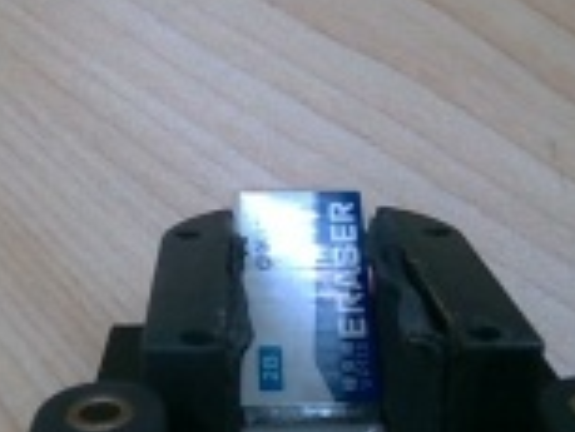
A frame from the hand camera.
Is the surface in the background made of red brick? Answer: No, it has a light wood-grain look.
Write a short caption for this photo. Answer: Boxed eraser between black gripper jaws
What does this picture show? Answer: Two black gripper jaws are on either side of a shiny white and blue packaged eraser, with a pale wood-grain surface behind them.
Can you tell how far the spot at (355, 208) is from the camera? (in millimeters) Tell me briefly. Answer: Estimated at 94 mm.
